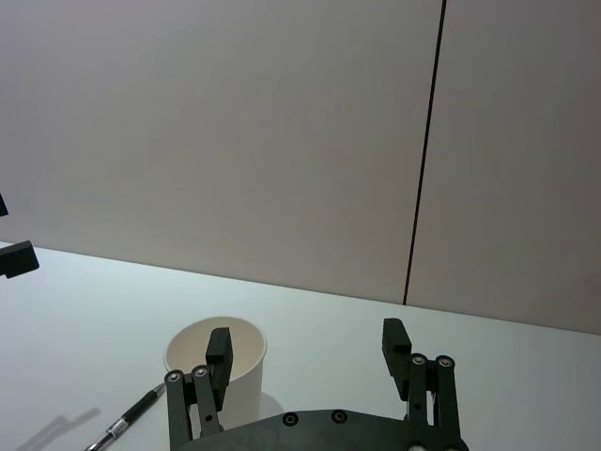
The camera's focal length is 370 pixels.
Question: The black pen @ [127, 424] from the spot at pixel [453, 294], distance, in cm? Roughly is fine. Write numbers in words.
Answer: Forty-six centimetres.

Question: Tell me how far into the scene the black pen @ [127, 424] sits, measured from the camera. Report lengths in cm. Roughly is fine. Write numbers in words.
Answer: Thirty-nine centimetres.

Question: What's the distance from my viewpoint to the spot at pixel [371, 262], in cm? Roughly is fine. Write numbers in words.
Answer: Fifty-seven centimetres.

